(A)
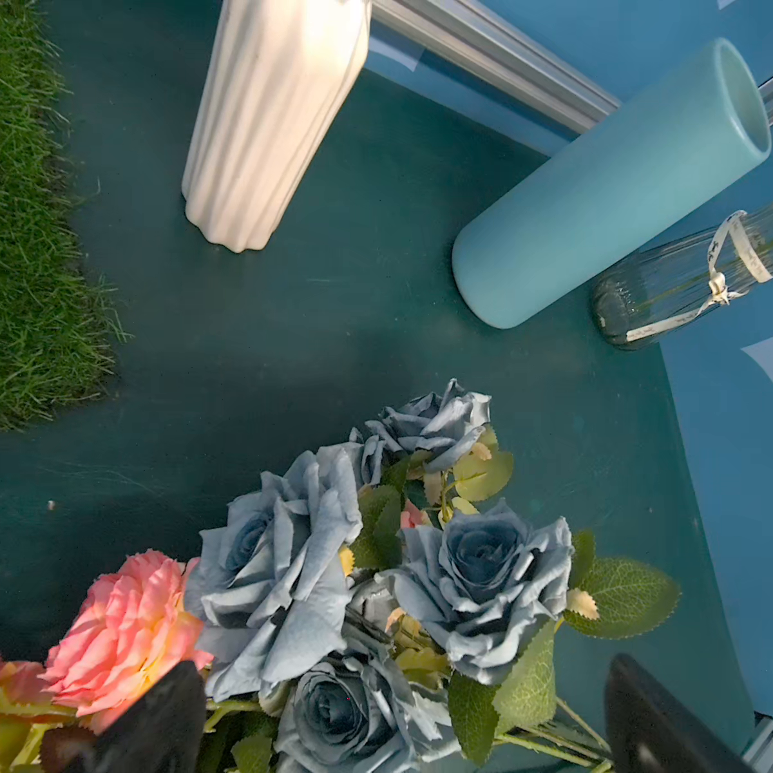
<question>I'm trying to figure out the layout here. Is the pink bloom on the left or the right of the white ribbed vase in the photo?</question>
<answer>left</answer>
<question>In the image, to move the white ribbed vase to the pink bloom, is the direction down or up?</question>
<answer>down</answer>
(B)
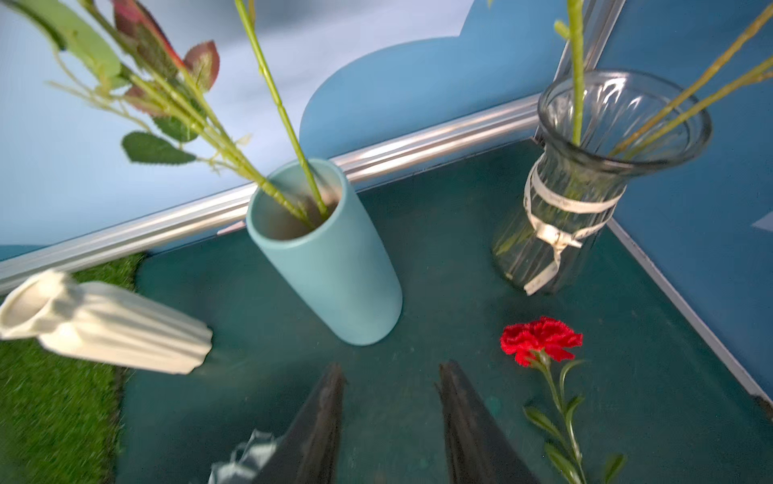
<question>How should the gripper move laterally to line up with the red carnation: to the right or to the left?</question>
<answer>right</answer>
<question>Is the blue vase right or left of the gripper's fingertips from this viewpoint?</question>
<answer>left</answer>
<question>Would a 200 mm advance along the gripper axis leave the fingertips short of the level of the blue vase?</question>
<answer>no</answer>
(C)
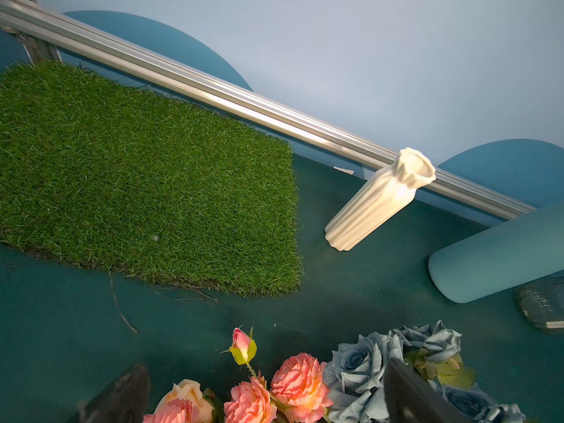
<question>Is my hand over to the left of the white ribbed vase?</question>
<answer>yes</answer>
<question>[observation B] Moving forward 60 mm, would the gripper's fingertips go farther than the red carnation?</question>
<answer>no</answer>
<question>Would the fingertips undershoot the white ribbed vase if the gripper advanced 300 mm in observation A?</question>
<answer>no</answer>
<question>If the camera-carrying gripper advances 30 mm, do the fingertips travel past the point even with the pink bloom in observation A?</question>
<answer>no</answer>
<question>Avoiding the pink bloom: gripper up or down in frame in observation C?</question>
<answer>up</answer>
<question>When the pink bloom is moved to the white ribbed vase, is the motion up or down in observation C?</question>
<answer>up</answer>
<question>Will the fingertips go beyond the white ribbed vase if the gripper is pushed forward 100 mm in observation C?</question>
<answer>no</answer>
